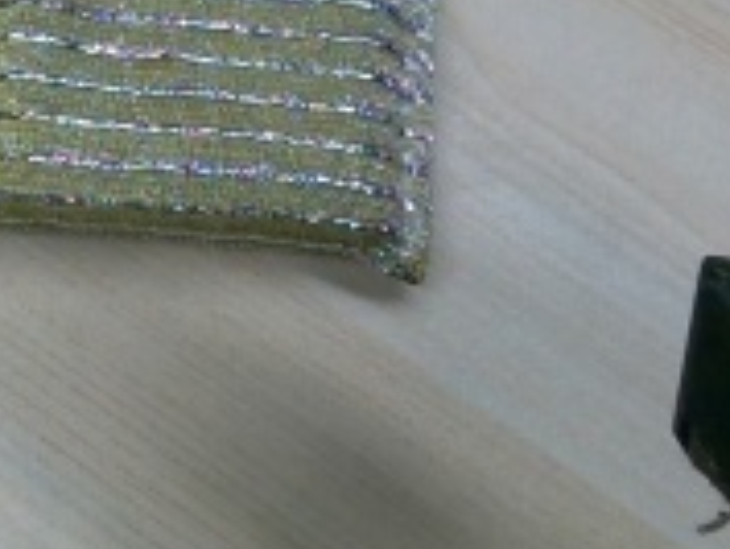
**Find the distance between the sponge at x=55, y=6 and the camera. In centimeters, please.**
Estimated at 14.9 centimetres.

**Find the distance between the spot at pixel x=109, y=253 and the camera. In centimeters, please.**
Estimated at 14.7 centimetres.

**Find the distance between the spot at pixel x=463, y=63 and the camera. In centimeters, please.**
Estimated at 16.3 centimetres.

**Find the distance between the spot at pixel x=80, y=443 and the camera. In centimeters, please.**
Estimated at 14.1 centimetres.

**Find the distance between the spot at pixel x=480, y=291 and the camera. In centimeters, please.**
Estimated at 15.5 centimetres.

**Find the distance between the spot at pixel x=637, y=373 and the camera. In centimeters, please.**
Estimated at 15.5 centimetres.

**Distance of the spot at pixel x=88, y=97 from camera < 30 centimetres? Yes or no?**
yes

**Roughly how far is the spot at pixel x=109, y=253 from the sponge at x=55, y=6 in the actual scene? In centimeters, please.**
I get 4.5 centimetres.

